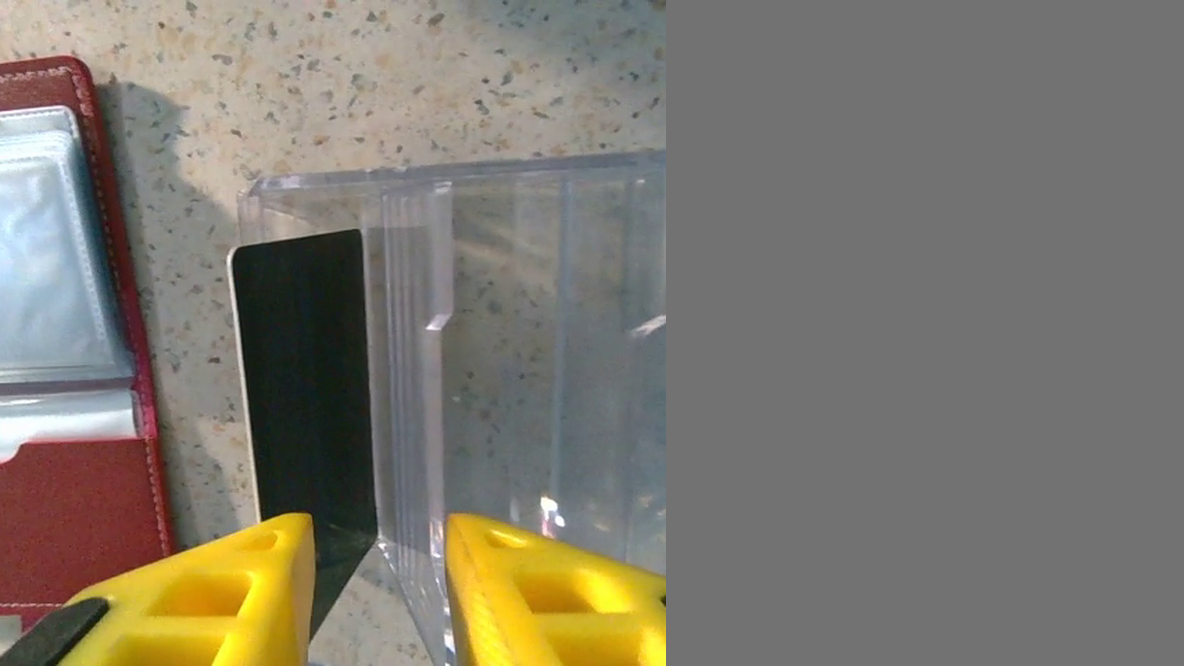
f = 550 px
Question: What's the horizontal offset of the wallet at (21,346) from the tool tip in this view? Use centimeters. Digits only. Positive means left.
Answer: 9.5

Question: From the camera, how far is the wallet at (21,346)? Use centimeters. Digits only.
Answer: 14.4

